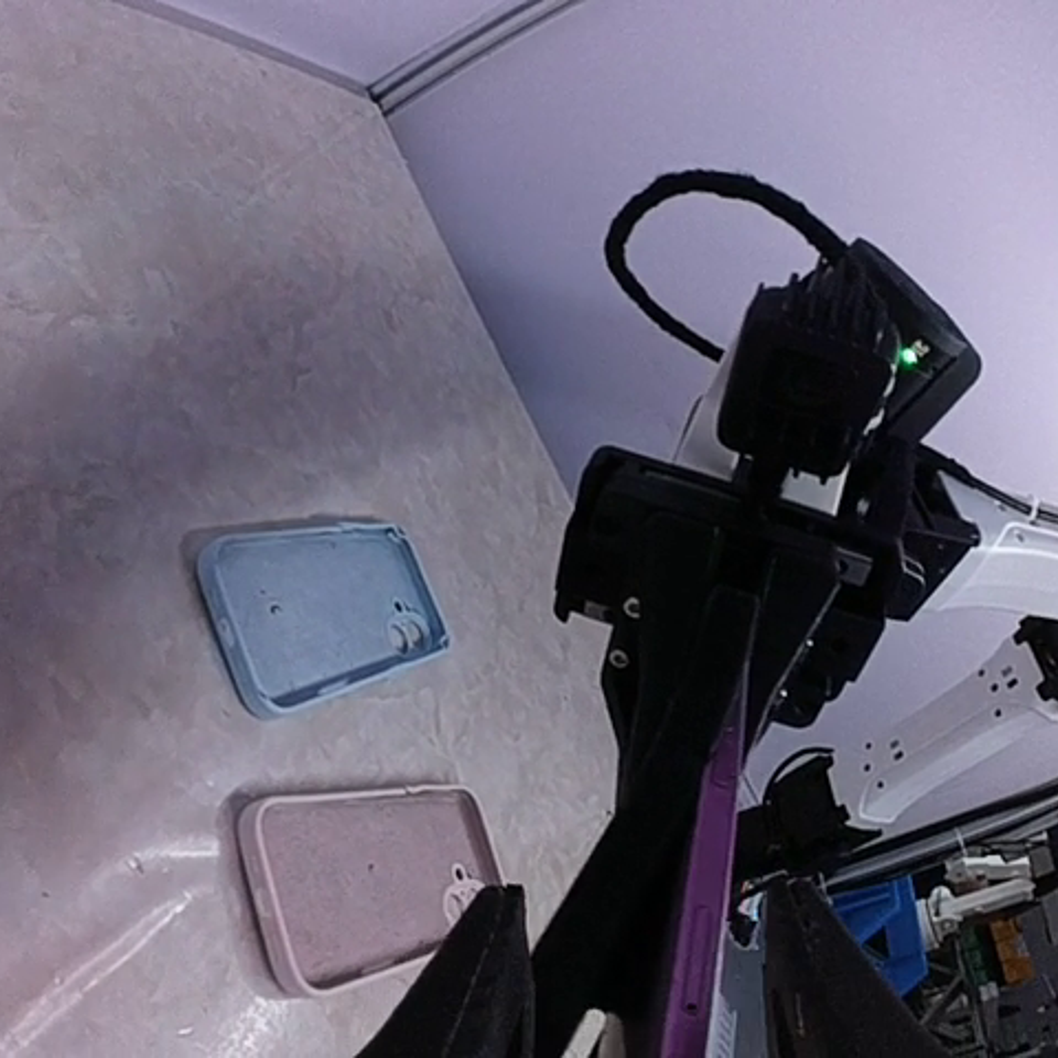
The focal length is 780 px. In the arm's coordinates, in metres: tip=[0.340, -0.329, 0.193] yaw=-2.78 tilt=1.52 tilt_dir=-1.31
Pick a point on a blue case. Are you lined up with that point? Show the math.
Blue case: at (318, 607)
Where the gripper would land if lowered straight down: (47, 999)
Gap right in the image ≈ 0.028 m
Gap up in the image ≈ 0.207 m
Image right, in the arm's axes = (cos(yaw), sin(yaw)) = (cos(-2.78), sin(-2.78)) = (-0.935, -0.354)
Image up, in the arm's axes = (-sin(yaw), cos(yaw)) = (0.354, -0.935)
Move = gap right × image right + gap up × image up = 0.028 × (-0.935, -0.354) + 0.207 × (0.354, -0.935) = (0.047, -0.203) m
Target = tip + move = (0.340, -0.329) + (0.047, -0.203) = (0.387, -0.532) m
Length of the move = √(0.047² + (-0.203)²) = 0.208 m
Lined up (within 0.02 m)? 0.208 ≥ 0.02, so no
